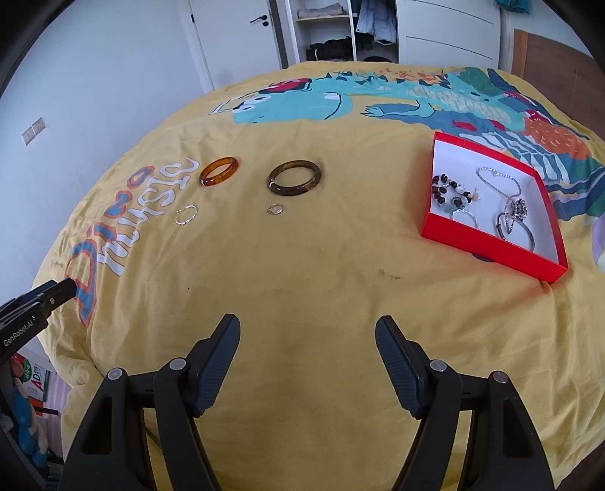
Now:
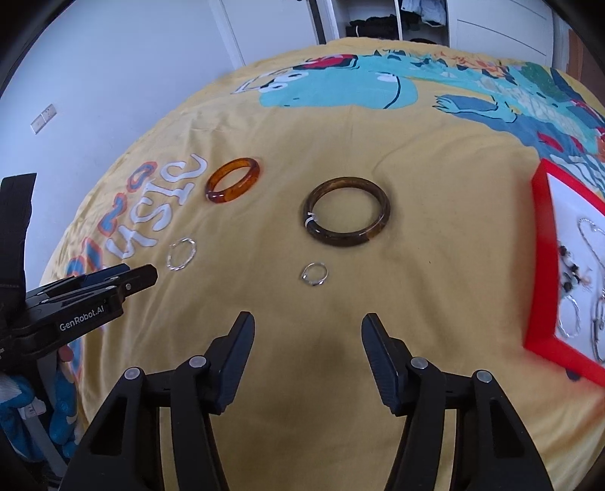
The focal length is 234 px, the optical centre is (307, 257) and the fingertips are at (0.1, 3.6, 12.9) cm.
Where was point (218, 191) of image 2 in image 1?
[210, 177]
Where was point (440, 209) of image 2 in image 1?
[354, 171]
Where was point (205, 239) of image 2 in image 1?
[203, 204]
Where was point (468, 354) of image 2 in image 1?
[373, 239]
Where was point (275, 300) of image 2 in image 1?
[253, 224]
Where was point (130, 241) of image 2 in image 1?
[143, 213]
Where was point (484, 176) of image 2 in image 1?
[390, 151]
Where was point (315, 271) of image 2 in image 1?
[276, 207]
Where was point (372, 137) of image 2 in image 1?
[313, 138]
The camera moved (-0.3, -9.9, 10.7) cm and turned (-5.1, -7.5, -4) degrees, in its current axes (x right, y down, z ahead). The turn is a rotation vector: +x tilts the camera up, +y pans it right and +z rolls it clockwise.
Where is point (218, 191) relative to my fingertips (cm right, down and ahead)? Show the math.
Same point in image 1: (210, 177)
Lens distortion: too large to triangulate
Depth ≈ 25.8 cm
Right of the camera ≈ -10.7 cm
Down from the camera ≈ -8.0 cm
Offset = (right, down, depth) - fingertips = (-10.7, -8.0, 25.8) - (0.1, 3.6, 12.9) = (-10.8, -11.6, 12.9) cm
Between the fingers? no
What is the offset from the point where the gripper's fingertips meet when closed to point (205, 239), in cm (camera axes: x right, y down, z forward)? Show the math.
Same point in image 1: (203, 204)
Lens distortion: too large to triangulate
Depth ≈ 21.9 cm
Right of the camera ≈ -10.4 cm
Down from the camera ≈ -1.8 cm
Offset = (right, down, depth) - fingertips = (-10.4, -1.8, 21.9) - (0.1, 3.6, 12.9) = (-10.5, -5.4, 9.0) cm
Between the fingers? no
